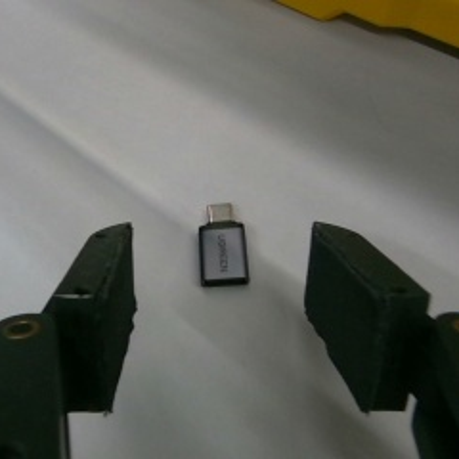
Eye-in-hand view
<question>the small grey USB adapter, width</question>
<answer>roughly 0.014 m</answer>
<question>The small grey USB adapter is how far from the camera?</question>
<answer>Approximately 0.126 m.</answer>
